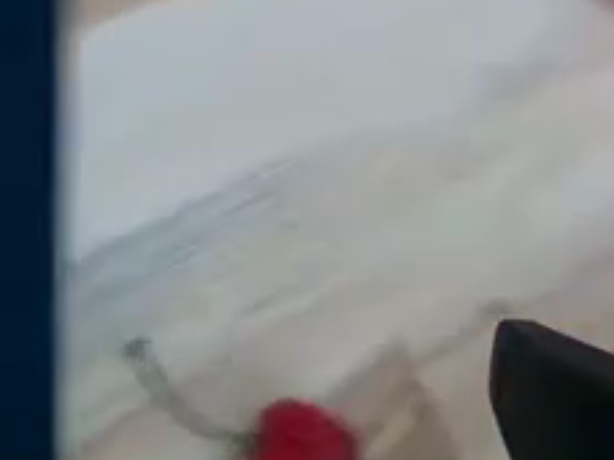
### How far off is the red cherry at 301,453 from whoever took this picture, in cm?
roughly 18.0 cm

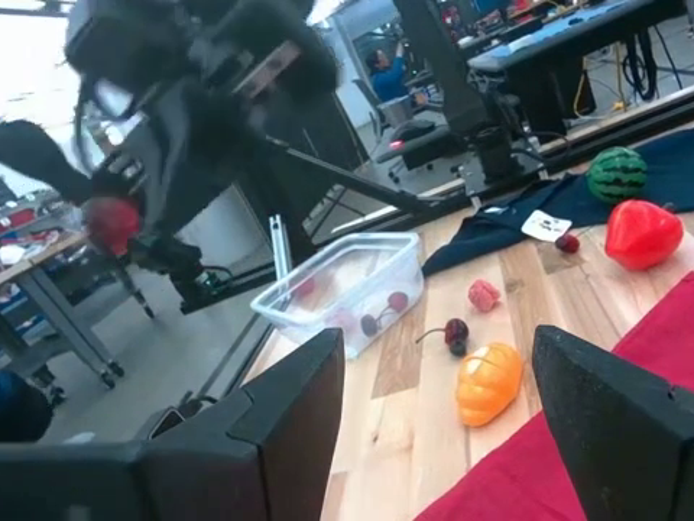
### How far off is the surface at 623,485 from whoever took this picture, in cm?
roughly 6.8 cm

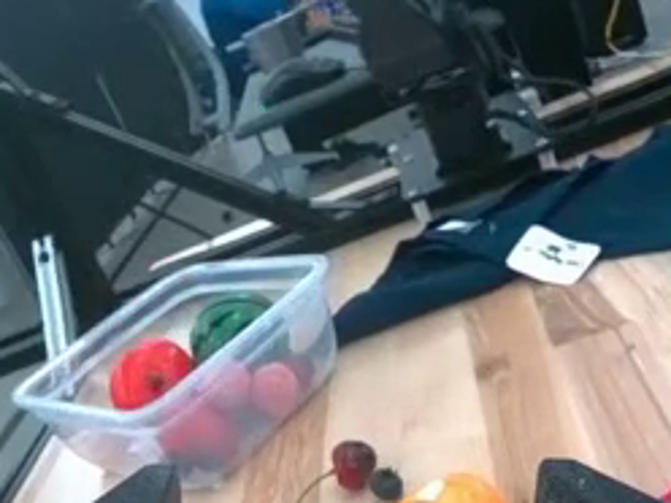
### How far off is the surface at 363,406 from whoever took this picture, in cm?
roughly 49.3 cm

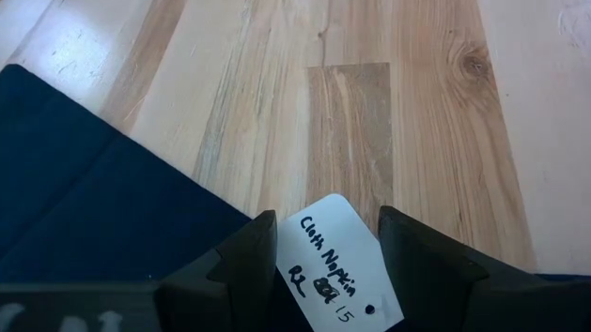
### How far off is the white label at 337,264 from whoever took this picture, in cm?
roughly 10.2 cm

